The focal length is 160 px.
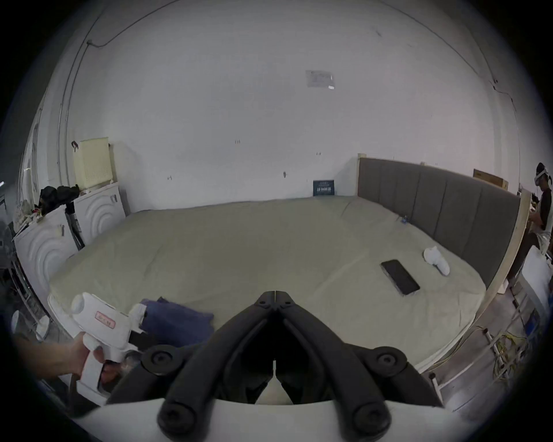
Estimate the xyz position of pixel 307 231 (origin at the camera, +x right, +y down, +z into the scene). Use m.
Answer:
(0.129, 0.043, 0.682)

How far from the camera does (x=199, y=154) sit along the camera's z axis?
1.128 m

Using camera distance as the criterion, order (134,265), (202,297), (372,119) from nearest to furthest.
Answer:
(202,297), (134,265), (372,119)

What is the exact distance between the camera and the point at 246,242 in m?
0.631

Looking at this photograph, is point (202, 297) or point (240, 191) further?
point (240, 191)

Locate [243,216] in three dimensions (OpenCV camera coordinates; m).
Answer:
(-0.187, -0.026, 0.911)

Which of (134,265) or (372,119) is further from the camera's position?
(372,119)

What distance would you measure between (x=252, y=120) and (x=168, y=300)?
1.196 meters

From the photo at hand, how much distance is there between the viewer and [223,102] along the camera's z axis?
3.227 ft

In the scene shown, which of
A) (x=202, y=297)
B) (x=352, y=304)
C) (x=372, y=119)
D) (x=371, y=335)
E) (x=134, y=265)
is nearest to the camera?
(x=371, y=335)

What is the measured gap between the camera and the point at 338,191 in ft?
4.154

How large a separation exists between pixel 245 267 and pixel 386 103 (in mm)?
1638

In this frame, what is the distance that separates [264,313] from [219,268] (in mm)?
449

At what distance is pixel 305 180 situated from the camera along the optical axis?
1.234 metres

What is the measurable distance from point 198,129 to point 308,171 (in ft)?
3.078

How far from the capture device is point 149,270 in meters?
0.456

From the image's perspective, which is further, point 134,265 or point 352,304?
point 134,265

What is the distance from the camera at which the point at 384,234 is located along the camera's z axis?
1.878 ft

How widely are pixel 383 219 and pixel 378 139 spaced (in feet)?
2.853

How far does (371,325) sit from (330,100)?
1376 millimetres

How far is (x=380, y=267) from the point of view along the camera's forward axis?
0.423 metres

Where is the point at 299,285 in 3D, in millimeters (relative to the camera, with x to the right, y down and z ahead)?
(60, 168, 406)

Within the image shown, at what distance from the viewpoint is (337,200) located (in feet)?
3.474
